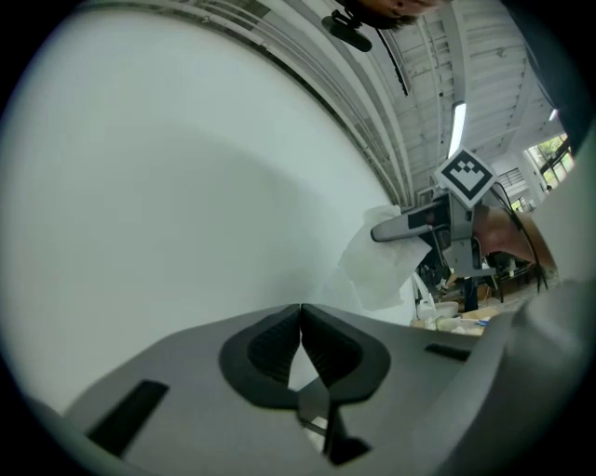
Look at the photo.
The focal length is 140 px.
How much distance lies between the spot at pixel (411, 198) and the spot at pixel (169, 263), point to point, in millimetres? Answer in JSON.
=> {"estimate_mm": 3642}
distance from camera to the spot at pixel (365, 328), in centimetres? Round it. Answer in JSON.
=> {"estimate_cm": 7}
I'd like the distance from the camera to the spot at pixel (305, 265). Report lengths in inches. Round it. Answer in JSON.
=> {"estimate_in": 9}
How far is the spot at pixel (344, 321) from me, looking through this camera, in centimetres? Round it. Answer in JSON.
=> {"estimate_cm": 8}
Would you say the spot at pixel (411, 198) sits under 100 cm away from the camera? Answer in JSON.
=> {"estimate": false}
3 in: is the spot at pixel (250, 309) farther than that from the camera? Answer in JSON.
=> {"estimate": true}
